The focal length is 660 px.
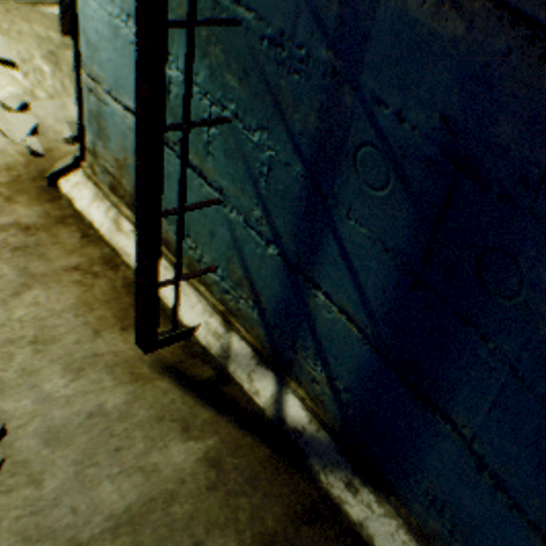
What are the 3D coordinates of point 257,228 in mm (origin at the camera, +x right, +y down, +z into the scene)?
(-33, -136, 2300)

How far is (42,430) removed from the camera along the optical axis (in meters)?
2.30

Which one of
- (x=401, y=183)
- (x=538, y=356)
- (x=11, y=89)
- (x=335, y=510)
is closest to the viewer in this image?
(x=538, y=356)

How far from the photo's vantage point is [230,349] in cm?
259

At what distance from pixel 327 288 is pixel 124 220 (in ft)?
4.29

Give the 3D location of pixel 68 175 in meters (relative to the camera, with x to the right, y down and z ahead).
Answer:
(-0.91, -0.42, 3.37)

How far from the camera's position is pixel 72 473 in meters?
2.18

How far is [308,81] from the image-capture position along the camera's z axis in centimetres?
189

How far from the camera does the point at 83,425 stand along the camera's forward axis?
233cm

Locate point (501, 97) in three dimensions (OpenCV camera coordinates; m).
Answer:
(0.49, -0.36, 1.37)

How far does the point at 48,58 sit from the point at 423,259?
3237 millimetres

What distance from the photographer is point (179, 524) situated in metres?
2.07

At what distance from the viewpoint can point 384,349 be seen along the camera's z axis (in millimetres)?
1904

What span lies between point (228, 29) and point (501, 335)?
1.25m

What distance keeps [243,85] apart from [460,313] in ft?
3.31

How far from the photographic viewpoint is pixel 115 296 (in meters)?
2.87

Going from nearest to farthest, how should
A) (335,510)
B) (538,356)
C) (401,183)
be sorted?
(538,356) → (401,183) → (335,510)

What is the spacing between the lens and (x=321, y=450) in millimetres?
2250

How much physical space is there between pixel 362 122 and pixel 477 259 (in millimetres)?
490

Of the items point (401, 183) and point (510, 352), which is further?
point (401, 183)

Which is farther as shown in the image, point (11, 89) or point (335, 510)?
point (11, 89)

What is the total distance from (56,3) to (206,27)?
9.61 ft
